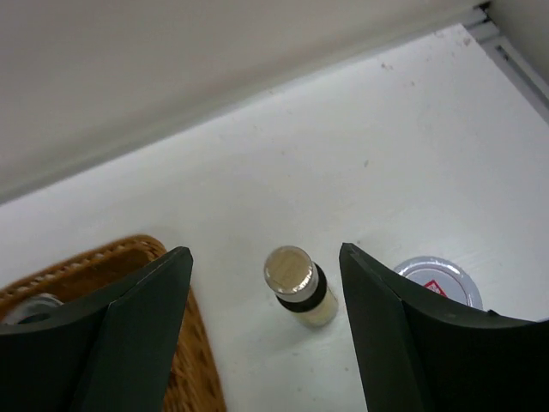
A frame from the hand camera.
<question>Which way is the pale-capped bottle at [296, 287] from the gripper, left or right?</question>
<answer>right</answer>
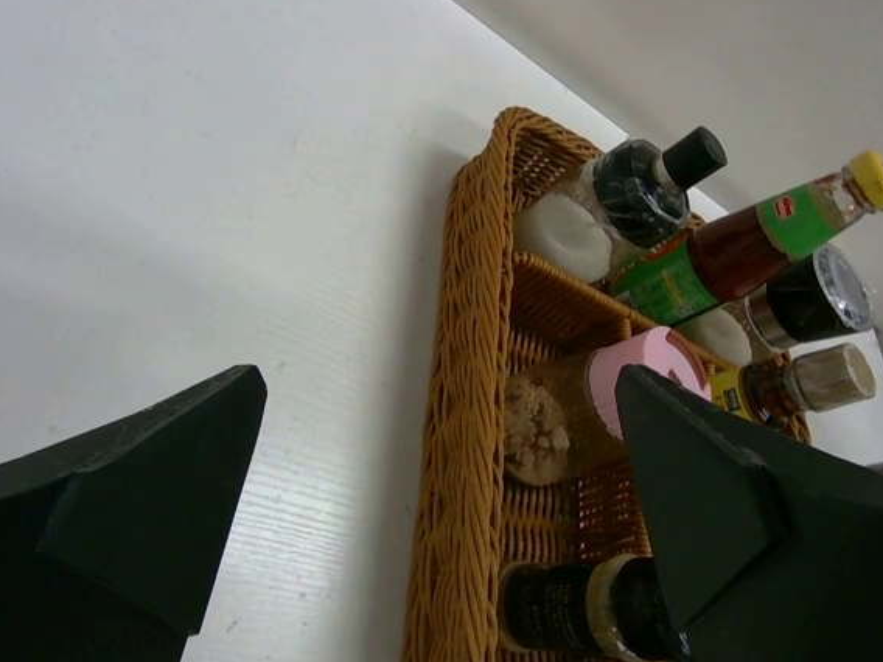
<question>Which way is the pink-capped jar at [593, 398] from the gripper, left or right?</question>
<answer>right</answer>
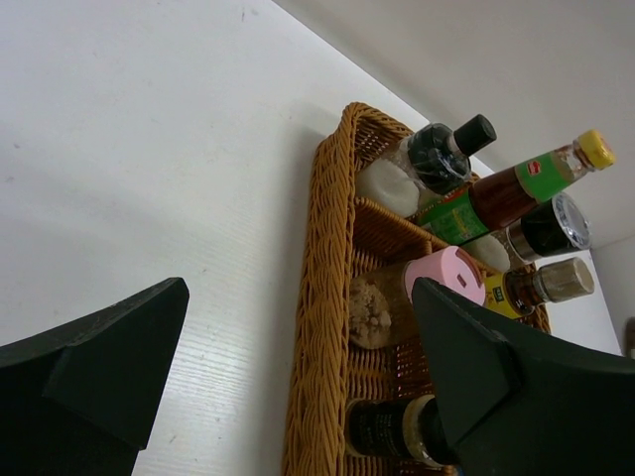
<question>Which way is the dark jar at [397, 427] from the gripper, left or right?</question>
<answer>right</answer>
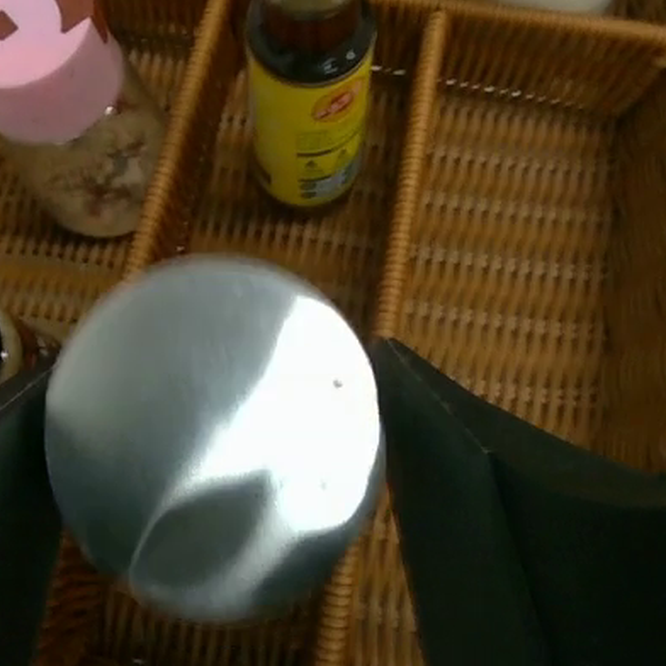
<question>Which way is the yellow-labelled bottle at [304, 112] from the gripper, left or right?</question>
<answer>right</answer>
